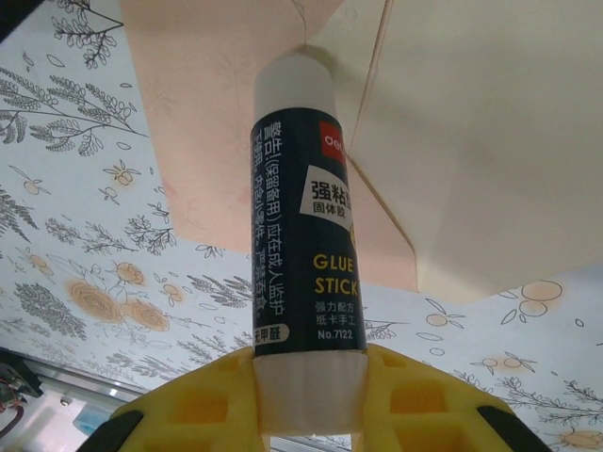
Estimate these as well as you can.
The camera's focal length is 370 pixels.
Operator: Estimate how far the spot at x=107, y=369 lies from the spot at x=373, y=118 in the physical scene. (Unit: centimeters) Just the number.
Robot: 31
Operator: Estimate how far the spot at x=370, y=137 lies from the spot at x=522, y=182 in the physical scene. (Unit: centimeters) Just the number.
Robot: 5
Operator: Estimate how far the spot at x=497, y=58 lies from the spot at x=263, y=340 in the physical scene. (Unit: centimeters) Just the number.
Robot: 9
Operator: camera distance: the spot at x=373, y=118 less than the spot at x=107, y=369? Write 1 for yes and 0 for no.
Robot: 1
Operator: Find which of the spot at x=392, y=232 and the spot at x=263, y=340 lies farther from the camera.
Robot: spot at x=392, y=232
Operator: So how far away from us is the spot at x=522, y=182 in this picture, in centimeters? Just the number.
Robot: 11
Operator: I'd like the distance from the camera to the spot at x=370, y=137. (Unit: centimeters) Just the number.
Robot: 12
Operator: What's the camera depth reading for the spot at x=497, y=58, in centimeters? Just the number.
Robot: 9
